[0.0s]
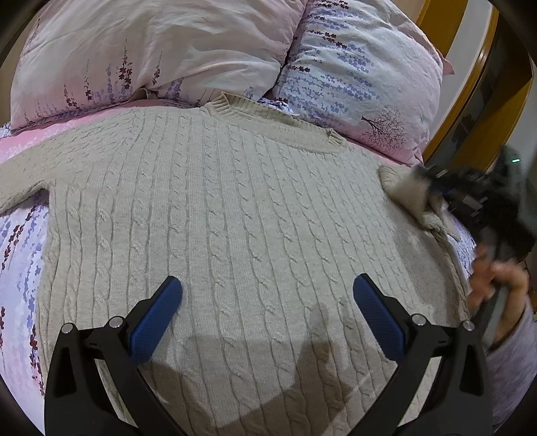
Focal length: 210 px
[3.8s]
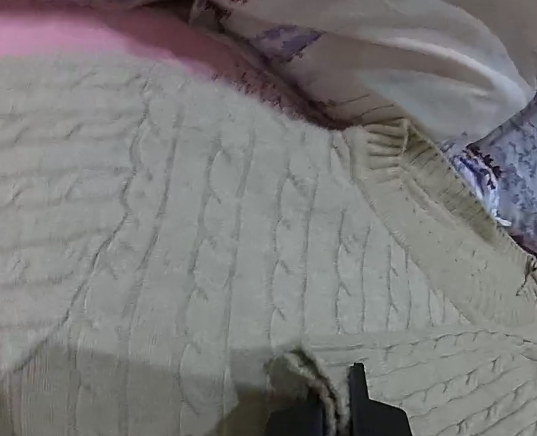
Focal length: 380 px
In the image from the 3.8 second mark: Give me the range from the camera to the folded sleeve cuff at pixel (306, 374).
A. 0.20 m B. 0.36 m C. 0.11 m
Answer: C
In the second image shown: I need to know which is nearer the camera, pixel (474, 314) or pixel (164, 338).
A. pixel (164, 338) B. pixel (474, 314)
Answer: A
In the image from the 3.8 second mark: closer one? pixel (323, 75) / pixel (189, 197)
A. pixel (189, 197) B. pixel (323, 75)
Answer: A
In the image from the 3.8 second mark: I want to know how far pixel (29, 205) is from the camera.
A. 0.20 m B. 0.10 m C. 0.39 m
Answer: B
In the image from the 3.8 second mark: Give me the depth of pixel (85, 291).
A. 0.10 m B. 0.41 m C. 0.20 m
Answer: A
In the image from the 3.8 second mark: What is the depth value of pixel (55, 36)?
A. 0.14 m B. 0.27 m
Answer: A
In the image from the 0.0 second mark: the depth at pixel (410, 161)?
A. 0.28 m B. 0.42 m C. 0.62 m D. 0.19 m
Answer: B
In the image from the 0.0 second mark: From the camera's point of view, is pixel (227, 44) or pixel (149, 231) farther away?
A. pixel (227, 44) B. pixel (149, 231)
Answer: A
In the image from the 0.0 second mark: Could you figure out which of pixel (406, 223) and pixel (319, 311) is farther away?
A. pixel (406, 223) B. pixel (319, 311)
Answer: A
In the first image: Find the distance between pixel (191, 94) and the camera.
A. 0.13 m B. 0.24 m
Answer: B
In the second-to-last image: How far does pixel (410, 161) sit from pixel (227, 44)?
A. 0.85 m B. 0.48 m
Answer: B
